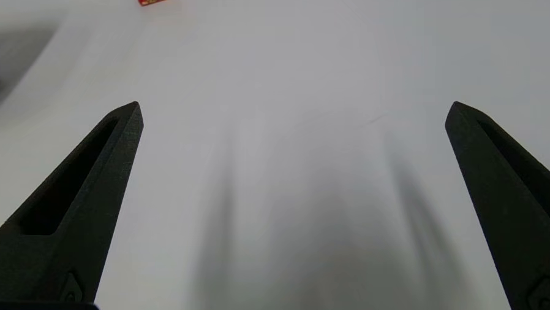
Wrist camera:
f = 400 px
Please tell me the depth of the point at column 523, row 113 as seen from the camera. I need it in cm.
Approximately 24.2 cm

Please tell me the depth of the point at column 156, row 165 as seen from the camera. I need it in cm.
Approximately 25.0 cm

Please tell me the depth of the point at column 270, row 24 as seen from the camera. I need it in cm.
Approximately 37.7 cm

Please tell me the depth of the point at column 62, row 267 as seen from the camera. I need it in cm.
Approximately 7.5 cm

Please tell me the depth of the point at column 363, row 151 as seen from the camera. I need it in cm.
Approximately 23.5 cm

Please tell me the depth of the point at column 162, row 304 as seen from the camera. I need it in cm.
Approximately 18.1 cm

